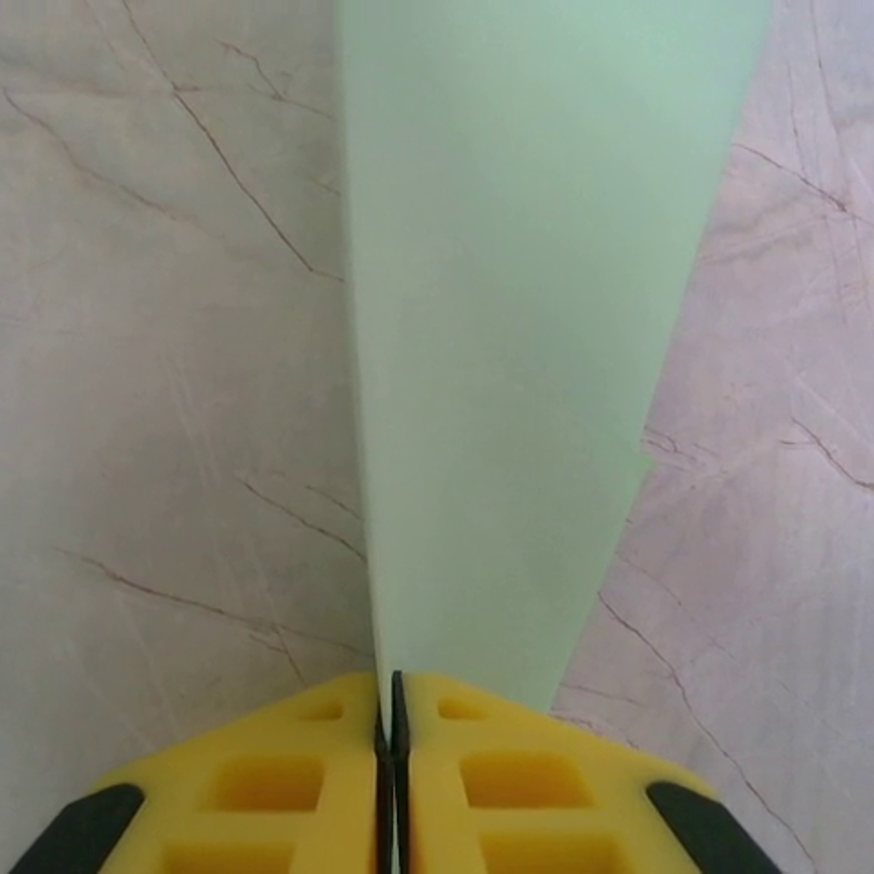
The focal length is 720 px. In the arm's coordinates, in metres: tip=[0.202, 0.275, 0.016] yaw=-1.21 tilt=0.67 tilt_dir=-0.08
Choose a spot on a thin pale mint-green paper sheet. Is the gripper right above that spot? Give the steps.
Thin pale mint-green paper sheet: at (538, 144)
Where the gripper would land: (376, 698)
Gap right in the picture ≈ 0.027 m
Gap up in the picture ≈ 0.086 m
Picture right, in the arm's axes = (cos(yaw), sin(yaw)) = (cos(-1.21), sin(-1.21)) = (0.353, -0.936)
Picture up, in the arm's axes = (-sin(yaw), cos(yaw)) = (0.936, 0.353)
Move = gap right * picture right + gap up * picture up = 0.027 * (0.353, -0.936) + 0.086 * (0.936, 0.353) = (0.090, 0.005) m
Goal = tip + move = (0.202, 0.275) + (0.090, 0.005) = (0.292, 0.280) m
Length of the move = sqrt(0.090^2 + 0.005^2) = 0.090 m
Lined up (within 0.02 m)? 0.090 >= 0.02, so no
